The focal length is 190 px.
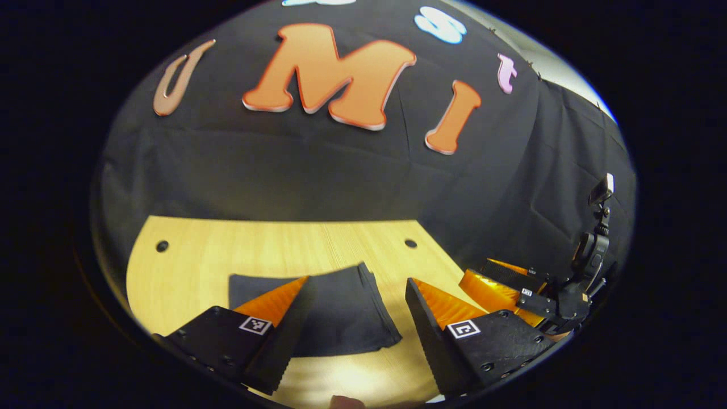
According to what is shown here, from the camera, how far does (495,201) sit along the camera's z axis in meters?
0.57

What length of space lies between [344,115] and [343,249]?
411 millimetres

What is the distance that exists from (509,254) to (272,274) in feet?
3.58

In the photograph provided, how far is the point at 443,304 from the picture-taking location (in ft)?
0.33

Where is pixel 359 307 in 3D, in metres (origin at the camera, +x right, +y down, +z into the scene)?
(-0.007, 0.251, 0.352)

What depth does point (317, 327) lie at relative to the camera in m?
0.28

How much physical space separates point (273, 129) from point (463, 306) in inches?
19.08

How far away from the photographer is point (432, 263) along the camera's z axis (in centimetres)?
53.2

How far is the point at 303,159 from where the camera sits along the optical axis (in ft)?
1.43

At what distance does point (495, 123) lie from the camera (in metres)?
0.42

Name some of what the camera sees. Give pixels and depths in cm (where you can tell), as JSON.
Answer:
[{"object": "dark jeans", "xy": [341, 312], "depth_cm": 33.1}, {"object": "black cloth wall", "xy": [341, 170], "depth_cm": 48.4}, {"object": "wooden table", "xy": [187, 255]}]

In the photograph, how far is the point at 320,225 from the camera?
590 millimetres

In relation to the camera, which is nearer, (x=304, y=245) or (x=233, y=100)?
(x=233, y=100)

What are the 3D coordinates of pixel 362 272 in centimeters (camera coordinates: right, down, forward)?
(-0.2, 18.8, 44.0)

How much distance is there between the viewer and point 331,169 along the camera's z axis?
47.5cm

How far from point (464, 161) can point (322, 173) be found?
1.457 feet

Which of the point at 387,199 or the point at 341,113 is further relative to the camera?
the point at 387,199

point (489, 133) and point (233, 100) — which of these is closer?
point (233, 100)
